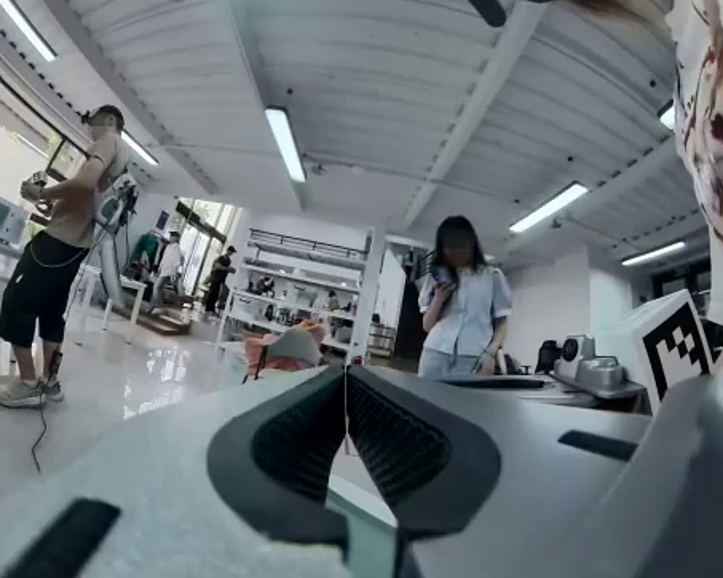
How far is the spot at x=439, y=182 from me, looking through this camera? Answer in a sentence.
That's 266 centimetres.
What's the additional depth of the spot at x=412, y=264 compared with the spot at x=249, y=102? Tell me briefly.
Something like 302 centimetres.
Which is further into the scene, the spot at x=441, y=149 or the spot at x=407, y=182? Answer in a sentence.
The farther one is the spot at x=407, y=182.
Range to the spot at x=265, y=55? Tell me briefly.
Somewhere near 135 centimetres.
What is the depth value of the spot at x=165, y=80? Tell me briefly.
Close to 150 centimetres.
